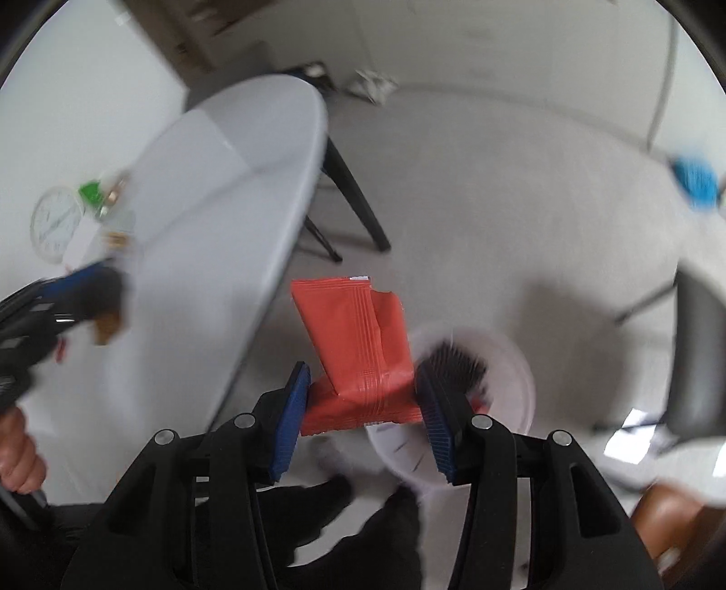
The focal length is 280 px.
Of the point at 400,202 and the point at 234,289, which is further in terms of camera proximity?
the point at 400,202

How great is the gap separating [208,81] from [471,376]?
138.3cm

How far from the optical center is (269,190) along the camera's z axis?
34.0cm

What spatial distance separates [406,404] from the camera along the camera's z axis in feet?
0.351

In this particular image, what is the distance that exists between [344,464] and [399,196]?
1.122 metres

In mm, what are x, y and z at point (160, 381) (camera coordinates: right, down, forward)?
(-260, 105, 280)

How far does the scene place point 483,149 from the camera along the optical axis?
3.956 feet

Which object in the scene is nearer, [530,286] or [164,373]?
[164,373]

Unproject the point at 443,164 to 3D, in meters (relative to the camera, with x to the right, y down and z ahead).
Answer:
(0.393, -0.664, 1.236)

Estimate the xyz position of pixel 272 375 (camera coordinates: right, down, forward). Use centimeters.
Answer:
(-36.8, 30.6, 106.5)

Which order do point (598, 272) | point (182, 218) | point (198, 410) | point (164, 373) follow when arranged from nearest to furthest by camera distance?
point (198, 410), point (164, 373), point (182, 218), point (598, 272)

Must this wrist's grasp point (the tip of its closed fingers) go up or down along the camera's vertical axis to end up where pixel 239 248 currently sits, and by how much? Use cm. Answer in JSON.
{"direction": "up", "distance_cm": 9.9}

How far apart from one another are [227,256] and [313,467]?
0.854 m

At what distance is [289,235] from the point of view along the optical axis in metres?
0.291

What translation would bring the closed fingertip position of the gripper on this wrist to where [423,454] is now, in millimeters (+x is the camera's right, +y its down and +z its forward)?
(100, 224, 286)

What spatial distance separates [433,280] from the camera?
1.023 m

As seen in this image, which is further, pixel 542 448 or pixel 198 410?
pixel 198 410

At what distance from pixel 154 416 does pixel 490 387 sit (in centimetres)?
60.6

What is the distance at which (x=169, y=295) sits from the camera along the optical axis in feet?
1.095

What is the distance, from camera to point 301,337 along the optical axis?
1.093m

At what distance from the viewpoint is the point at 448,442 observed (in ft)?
0.228

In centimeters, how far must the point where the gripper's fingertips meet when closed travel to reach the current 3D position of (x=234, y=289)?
21.9

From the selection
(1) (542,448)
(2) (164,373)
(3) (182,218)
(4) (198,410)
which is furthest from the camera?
(3) (182,218)

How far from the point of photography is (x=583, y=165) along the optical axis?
39.54 inches

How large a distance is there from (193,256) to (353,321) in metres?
0.337

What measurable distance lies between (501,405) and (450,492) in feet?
1.565

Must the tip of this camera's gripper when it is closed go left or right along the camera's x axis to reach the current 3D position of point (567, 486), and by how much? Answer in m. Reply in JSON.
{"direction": "right", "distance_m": 0.049}
